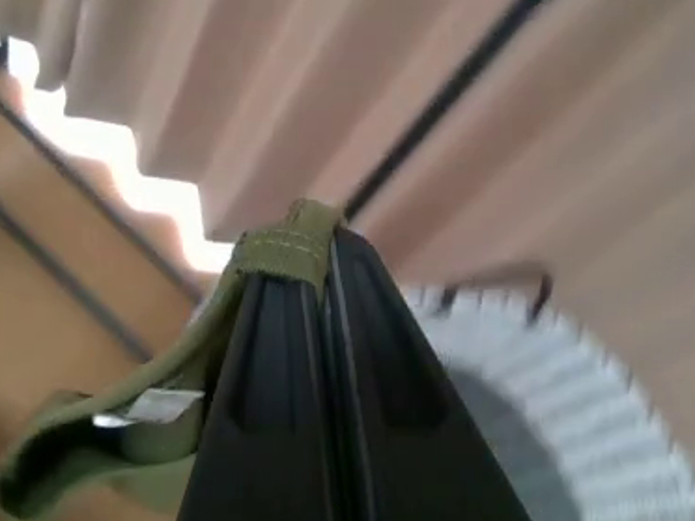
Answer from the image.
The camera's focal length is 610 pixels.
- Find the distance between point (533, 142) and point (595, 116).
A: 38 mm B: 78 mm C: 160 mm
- B
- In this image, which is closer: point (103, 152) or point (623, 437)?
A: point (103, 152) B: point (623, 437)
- B
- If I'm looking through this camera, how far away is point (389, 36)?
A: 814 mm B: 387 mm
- A
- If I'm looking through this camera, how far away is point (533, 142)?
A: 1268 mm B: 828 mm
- B
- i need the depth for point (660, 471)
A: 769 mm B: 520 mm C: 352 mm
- A
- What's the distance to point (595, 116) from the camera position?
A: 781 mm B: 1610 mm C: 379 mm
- A
